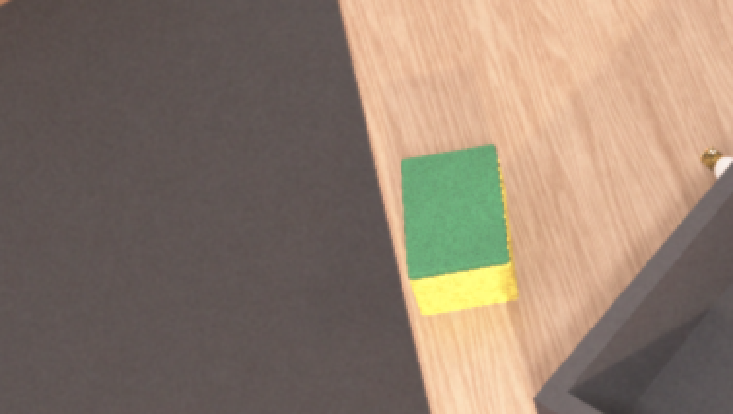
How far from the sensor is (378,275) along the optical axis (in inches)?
70.80

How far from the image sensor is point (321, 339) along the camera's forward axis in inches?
69.10

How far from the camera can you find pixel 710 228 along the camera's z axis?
27.78 inches

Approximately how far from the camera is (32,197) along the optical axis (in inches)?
79.57

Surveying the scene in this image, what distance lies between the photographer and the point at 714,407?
714 mm

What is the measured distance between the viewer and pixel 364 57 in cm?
94.3

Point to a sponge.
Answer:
[457,230]

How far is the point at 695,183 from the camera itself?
0.815 metres
